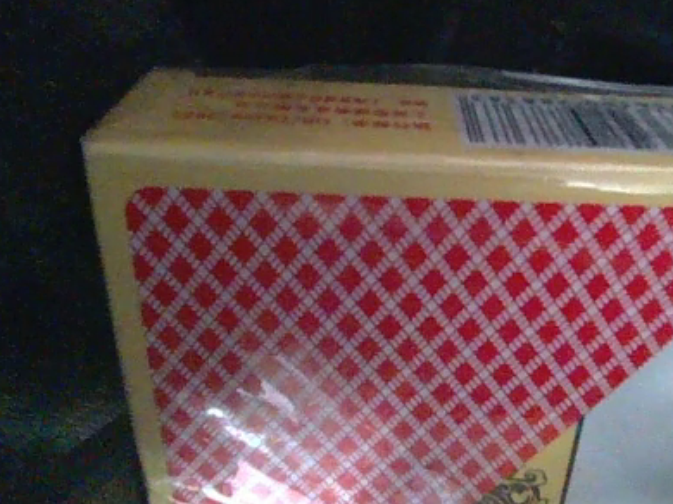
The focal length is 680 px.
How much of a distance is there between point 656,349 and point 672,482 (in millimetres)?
19

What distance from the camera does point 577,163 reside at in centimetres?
5.5

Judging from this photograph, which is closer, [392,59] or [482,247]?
[482,247]

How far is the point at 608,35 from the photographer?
75 millimetres

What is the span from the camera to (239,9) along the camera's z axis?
3.16 inches

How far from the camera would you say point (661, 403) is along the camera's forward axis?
0.218 feet

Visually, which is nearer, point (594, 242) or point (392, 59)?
point (594, 242)

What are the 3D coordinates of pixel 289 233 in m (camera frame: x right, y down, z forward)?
(-0.004, -0.002, 0.060)

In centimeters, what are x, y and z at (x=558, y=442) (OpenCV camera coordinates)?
(2.3, 2.0, 7.0)

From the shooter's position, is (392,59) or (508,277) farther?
(392,59)

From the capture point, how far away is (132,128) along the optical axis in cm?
5.9

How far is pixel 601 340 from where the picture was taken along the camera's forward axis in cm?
6.3

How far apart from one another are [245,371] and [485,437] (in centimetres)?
2.5

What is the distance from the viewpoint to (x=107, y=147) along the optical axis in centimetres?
5.8

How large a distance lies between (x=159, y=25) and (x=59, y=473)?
0.050 meters

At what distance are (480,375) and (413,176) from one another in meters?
0.022

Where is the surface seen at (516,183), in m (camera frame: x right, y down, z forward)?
(0.015, -0.006, 0.056)

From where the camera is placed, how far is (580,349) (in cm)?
6.4

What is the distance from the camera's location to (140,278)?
0.064 metres
